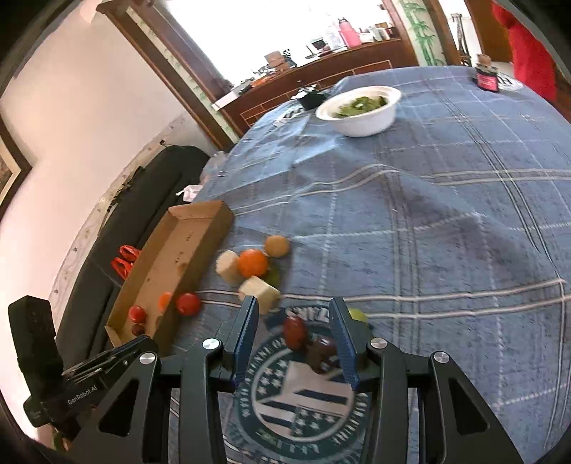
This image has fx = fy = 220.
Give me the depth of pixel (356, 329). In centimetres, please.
8.8

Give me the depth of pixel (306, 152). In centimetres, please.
34.5

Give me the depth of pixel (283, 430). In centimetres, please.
13.1

